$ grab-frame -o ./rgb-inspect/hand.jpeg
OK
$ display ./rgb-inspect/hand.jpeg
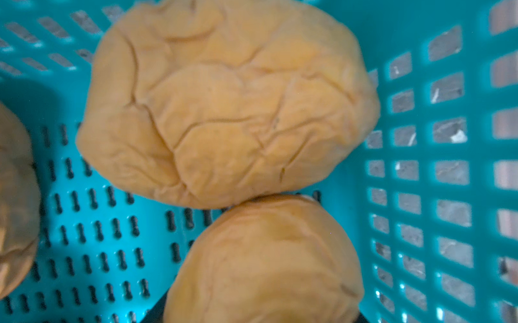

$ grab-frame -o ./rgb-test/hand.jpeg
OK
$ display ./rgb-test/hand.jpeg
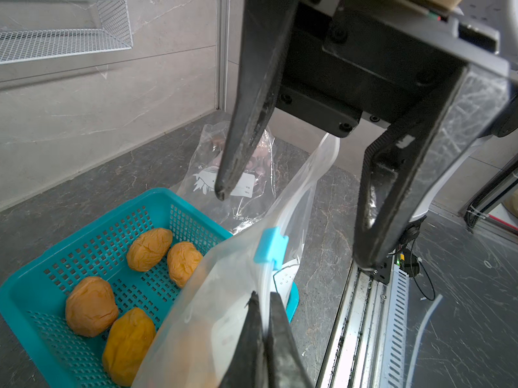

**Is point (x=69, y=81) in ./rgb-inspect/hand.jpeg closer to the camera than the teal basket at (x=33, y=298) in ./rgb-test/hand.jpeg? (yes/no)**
Yes

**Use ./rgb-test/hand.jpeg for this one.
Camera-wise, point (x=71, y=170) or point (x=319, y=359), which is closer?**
point (x=319, y=359)

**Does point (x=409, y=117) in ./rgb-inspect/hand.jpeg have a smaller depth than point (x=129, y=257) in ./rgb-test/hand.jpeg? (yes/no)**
Yes

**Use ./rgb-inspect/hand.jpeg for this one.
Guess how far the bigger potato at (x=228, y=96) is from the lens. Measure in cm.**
5.3

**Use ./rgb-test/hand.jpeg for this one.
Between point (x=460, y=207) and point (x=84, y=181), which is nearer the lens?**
point (x=84, y=181)

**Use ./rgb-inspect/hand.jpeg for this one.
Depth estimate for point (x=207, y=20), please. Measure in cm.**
5.5

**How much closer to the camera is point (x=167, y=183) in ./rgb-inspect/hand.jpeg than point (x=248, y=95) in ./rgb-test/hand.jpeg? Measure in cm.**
2.4

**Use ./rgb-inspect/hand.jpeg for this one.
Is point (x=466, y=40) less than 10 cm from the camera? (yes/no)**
Yes

